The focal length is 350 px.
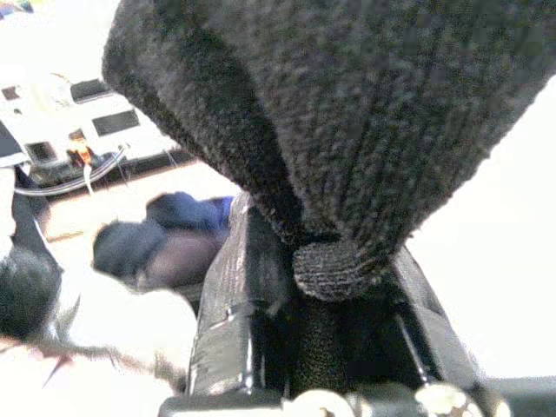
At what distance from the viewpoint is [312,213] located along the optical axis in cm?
5.7

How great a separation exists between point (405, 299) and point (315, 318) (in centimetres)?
1.6

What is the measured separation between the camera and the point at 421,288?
0.060 metres

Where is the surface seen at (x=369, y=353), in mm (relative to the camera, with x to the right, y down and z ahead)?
(15, 25, 59)

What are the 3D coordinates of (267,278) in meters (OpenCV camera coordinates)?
(-0.002, 0.012, 0.058)

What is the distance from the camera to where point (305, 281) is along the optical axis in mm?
60

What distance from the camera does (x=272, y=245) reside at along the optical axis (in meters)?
0.063

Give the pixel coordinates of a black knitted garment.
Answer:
(347, 113)

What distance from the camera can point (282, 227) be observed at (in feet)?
0.202

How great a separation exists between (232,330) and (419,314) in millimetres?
30

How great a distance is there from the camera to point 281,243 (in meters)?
0.063

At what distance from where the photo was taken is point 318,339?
0.200 feet

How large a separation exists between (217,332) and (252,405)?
0.012 m

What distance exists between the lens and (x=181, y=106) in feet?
0.190

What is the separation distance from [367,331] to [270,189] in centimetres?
2.9
